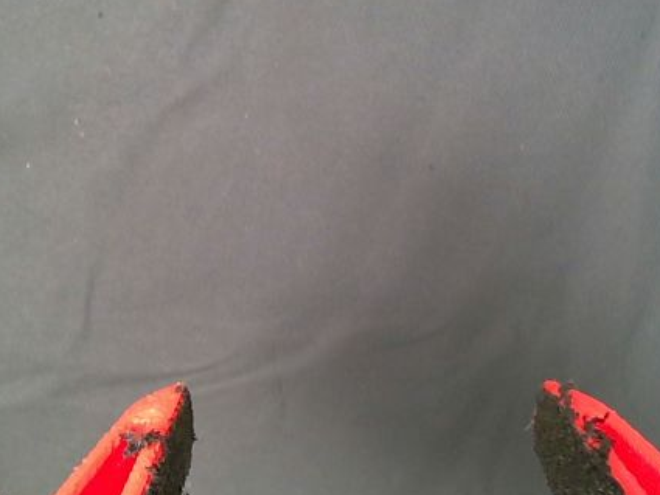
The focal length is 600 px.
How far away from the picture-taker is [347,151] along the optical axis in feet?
0.663

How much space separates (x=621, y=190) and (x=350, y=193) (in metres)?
0.093

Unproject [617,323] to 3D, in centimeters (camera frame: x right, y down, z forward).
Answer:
(10.4, 2.8, 21.9)

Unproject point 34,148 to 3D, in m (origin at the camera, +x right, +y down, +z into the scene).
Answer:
(-0.100, -0.034, 0.200)

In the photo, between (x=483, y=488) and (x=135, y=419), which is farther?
(x=483, y=488)

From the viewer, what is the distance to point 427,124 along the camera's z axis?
0.200 m

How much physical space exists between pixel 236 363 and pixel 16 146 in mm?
108

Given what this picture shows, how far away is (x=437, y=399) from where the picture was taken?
0.225 metres

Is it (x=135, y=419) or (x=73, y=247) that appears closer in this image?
(x=135, y=419)

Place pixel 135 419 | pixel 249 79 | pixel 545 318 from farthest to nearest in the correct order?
1. pixel 545 318
2. pixel 249 79
3. pixel 135 419

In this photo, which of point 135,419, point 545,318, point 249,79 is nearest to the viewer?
point 135,419

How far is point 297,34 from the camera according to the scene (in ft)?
0.630

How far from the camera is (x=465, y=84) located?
0.197 meters

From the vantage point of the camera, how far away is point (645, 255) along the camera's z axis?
0.212 meters

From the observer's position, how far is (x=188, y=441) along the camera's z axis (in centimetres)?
9.0

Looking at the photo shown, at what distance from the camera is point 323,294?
21.5cm

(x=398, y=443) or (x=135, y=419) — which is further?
(x=398, y=443)

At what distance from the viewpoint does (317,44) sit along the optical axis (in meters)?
0.193

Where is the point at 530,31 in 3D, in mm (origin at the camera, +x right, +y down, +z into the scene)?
(64, -69, 193)

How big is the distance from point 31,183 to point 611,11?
0.199m

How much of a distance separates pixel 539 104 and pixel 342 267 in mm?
85

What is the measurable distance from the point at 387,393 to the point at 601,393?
81mm
